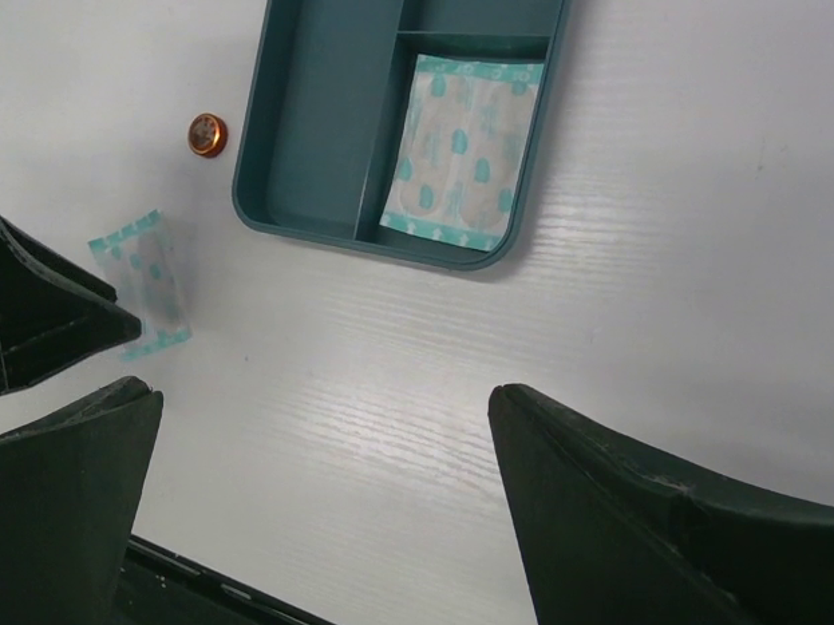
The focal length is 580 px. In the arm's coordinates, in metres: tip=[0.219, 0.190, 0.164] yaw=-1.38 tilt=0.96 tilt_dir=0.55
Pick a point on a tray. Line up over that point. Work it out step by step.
Tray: pixel (339, 47)
Spot straight below the gripper: (468, 356)
Gap right in the picture: about -0.071 m
Gap up in the picture: about 0.170 m
Picture right, in the arm's axes = (cos(yaw), sin(yaw)) = (cos(-1.38), sin(-1.38)) = (0.190, -0.982)
Picture up, in the arm's axes = (-sin(yaw), cos(yaw)) = (0.982, 0.190)
Move = gap right * picture right + gap up * picture up = -0.071 * (0.190, -0.982) + 0.170 * (0.982, 0.190) = (0.153, 0.102) m
Target = tip + move = (0.219, 0.190) + (0.153, 0.102) = (0.372, 0.292) m
Length of the move = sqrt(0.153^2 + 0.102^2) = 0.184 m
Lined up before the move (within 0.02 m)? 0.184 >= 0.02, so no
